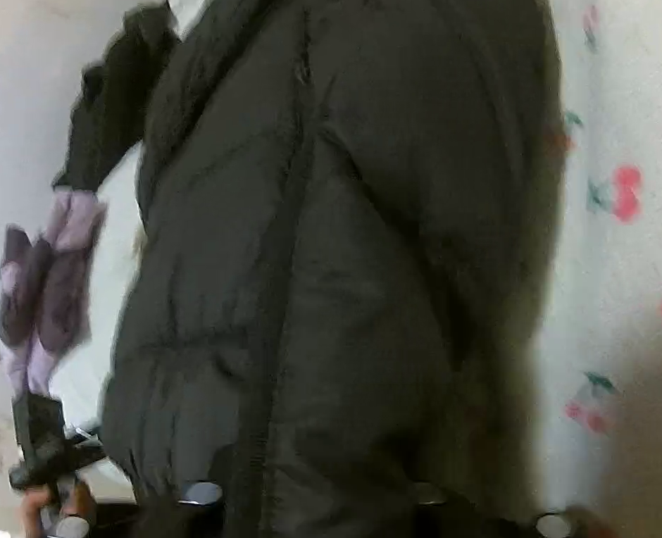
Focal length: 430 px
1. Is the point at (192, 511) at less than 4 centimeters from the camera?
no
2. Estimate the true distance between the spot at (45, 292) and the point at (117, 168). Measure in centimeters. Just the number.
35.2
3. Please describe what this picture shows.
The picture shows a dark padded jacket lying on a pale surface with a cherry print, with purple and dark fabric items to the left and parts of a gripper along the lower edge.
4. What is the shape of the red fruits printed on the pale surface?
The printed red fruits are roughly round.
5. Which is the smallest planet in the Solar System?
Mercury.
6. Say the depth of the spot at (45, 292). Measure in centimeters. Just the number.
65.9
